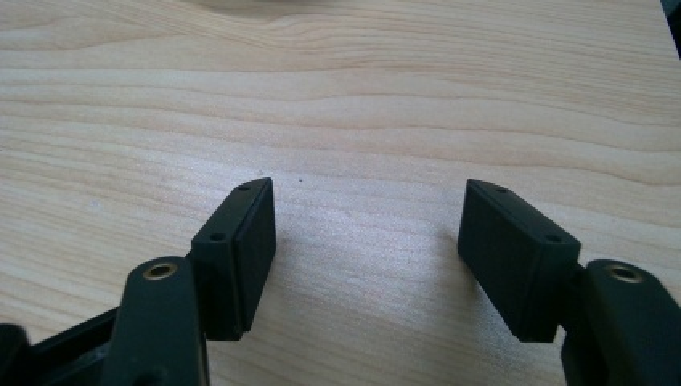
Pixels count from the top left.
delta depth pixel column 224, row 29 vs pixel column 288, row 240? Around 49 mm deeper.
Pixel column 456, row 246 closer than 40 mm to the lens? no
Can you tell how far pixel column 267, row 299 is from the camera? Roughly 100 mm.
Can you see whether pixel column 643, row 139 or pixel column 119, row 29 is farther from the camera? That would be pixel column 119, row 29.
